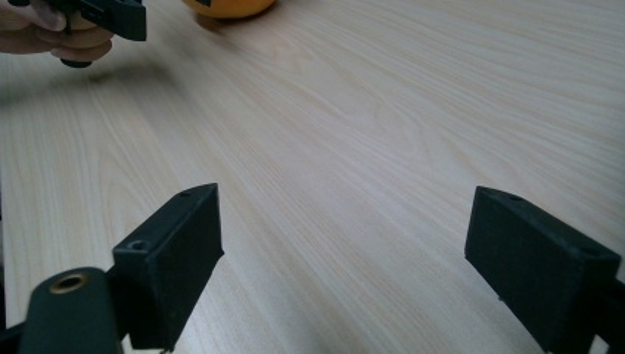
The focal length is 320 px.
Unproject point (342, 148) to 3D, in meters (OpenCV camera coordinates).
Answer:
(0.020, -0.019, 0.212)

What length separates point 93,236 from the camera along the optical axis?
19.1cm

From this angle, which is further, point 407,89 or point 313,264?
point 407,89

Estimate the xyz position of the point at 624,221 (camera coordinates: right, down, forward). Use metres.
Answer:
(0.150, 0.022, 0.153)

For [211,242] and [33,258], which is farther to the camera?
[33,258]

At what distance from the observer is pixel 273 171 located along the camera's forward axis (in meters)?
0.206

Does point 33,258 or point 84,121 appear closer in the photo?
point 33,258

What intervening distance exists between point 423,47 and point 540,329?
0.847 feet

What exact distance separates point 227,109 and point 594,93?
0.261m

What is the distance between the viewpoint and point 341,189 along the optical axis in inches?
7.45

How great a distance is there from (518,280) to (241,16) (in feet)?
1.196

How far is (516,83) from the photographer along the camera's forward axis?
23.1 centimetres

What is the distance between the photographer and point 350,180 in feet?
0.633

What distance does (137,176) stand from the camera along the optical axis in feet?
0.723

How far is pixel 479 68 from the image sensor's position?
9.83 inches

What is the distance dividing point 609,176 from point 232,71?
0.283m

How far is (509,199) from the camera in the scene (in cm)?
8.7

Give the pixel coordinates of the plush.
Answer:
[227,6]
